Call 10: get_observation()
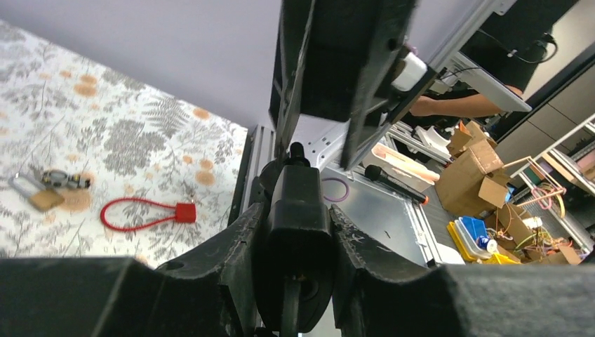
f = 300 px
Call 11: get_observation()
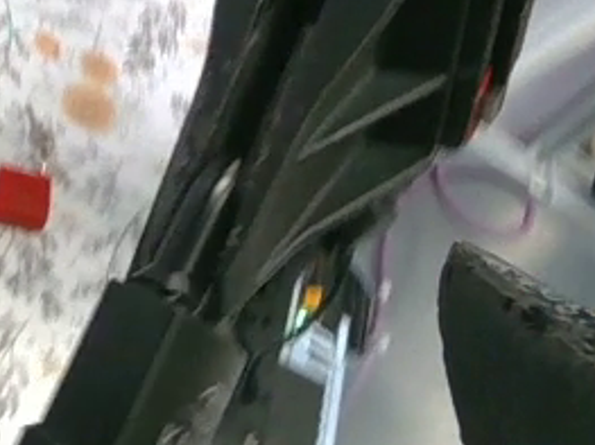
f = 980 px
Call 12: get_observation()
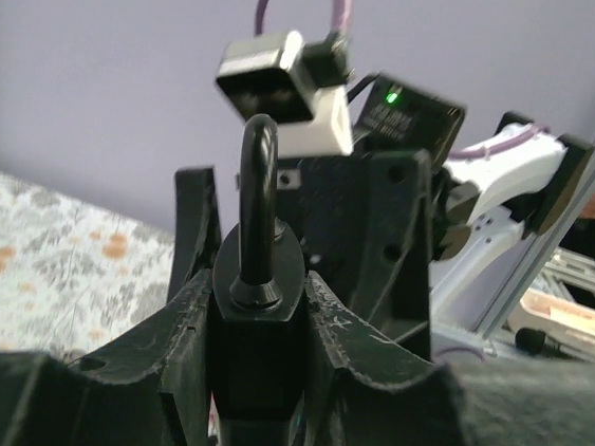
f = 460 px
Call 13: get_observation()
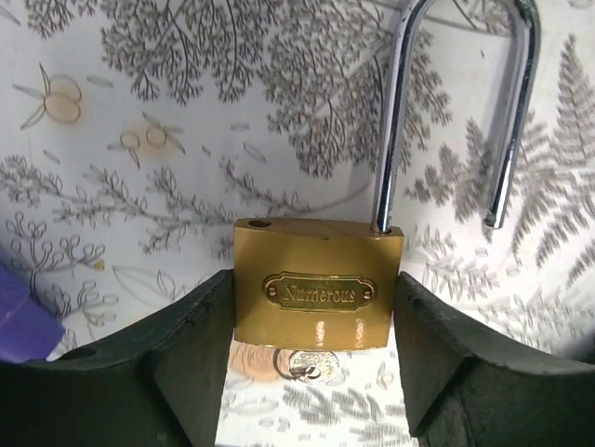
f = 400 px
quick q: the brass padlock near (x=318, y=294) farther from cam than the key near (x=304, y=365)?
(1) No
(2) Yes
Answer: (1) No
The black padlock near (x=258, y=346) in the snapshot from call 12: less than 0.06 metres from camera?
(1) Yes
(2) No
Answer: (2) No
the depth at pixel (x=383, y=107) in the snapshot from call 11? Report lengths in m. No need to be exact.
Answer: 0.2 metres
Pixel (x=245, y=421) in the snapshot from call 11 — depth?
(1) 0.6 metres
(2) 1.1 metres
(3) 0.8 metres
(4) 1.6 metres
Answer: (1) 0.6 metres
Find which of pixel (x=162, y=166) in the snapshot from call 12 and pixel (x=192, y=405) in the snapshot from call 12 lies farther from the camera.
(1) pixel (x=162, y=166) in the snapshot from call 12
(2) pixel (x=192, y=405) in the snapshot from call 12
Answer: (1) pixel (x=162, y=166) in the snapshot from call 12
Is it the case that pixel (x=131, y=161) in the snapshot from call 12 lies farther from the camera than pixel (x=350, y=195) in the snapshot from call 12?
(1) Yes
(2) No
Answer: (1) Yes
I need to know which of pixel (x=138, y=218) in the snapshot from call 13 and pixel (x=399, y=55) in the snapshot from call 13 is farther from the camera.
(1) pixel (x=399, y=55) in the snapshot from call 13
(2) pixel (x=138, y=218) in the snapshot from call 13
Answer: (2) pixel (x=138, y=218) in the snapshot from call 13
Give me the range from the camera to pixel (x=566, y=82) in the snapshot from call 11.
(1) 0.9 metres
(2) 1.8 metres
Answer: (1) 0.9 metres
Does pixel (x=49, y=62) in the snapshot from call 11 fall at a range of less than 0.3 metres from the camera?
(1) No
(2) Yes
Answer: (1) No
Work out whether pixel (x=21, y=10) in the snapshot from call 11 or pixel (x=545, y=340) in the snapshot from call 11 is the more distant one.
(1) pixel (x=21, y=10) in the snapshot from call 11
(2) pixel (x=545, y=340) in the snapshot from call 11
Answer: (1) pixel (x=21, y=10) in the snapshot from call 11
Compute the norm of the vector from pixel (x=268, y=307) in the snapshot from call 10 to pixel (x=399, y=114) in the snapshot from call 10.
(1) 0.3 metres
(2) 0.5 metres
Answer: (2) 0.5 metres
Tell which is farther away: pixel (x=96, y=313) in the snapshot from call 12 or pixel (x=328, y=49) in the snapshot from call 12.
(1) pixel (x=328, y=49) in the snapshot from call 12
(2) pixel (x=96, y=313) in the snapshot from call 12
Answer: (2) pixel (x=96, y=313) in the snapshot from call 12
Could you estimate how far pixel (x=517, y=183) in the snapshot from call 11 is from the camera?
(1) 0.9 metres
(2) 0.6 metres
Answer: (1) 0.9 metres
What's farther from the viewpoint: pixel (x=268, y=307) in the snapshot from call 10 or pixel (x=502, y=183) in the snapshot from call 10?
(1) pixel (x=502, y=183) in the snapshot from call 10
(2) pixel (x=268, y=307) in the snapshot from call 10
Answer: (1) pixel (x=502, y=183) in the snapshot from call 10
